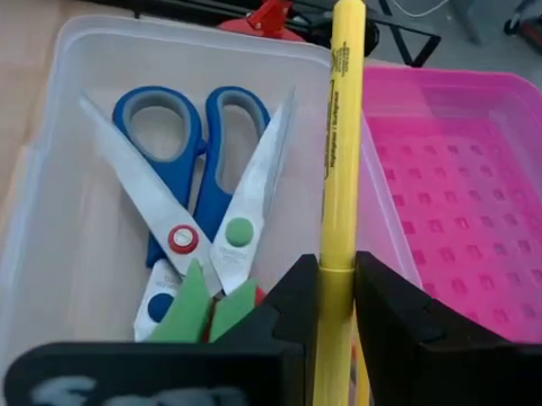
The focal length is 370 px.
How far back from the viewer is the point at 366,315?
0.084 metres

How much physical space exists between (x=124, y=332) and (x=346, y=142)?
10.1cm

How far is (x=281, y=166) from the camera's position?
174mm

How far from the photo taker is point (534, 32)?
2.393 meters

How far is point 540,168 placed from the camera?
0.214m

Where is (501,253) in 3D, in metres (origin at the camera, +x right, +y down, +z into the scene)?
(0.128, 0.028, 0.193)

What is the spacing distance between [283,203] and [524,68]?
2800 millimetres

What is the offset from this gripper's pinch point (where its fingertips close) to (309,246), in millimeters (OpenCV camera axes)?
(-1, 0, 49)

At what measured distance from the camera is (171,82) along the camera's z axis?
17.1 centimetres

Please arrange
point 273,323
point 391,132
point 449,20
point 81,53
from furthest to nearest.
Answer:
point 449,20, point 391,132, point 81,53, point 273,323

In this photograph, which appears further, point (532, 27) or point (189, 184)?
point (532, 27)

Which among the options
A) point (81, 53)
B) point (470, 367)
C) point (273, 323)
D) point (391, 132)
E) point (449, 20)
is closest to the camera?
point (470, 367)

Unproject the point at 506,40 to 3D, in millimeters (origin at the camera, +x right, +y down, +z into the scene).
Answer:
(1627, -1128, 2395)

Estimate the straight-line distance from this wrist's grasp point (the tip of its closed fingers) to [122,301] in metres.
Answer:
0.081

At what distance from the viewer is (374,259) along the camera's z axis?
0.097 m

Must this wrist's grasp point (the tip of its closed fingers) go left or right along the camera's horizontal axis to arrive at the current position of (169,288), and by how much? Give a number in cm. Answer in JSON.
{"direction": "left", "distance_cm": 5.5}

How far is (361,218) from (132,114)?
0.368ft

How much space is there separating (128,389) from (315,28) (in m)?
0.485

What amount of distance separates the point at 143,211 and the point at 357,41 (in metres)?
0.098

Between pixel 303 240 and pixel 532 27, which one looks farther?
pixel 532 27

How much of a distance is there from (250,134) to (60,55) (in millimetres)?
82

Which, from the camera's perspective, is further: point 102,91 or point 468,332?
point 102,91

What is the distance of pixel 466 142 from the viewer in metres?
0.229

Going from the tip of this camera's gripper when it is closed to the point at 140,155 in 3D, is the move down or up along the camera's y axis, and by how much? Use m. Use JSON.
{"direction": "up", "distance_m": 0.039}

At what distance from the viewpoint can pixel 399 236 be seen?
14.7 cm

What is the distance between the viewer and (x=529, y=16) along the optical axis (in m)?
2.431

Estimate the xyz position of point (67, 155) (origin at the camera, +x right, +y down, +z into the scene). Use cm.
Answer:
(-7.8, -1.8, 14.5)
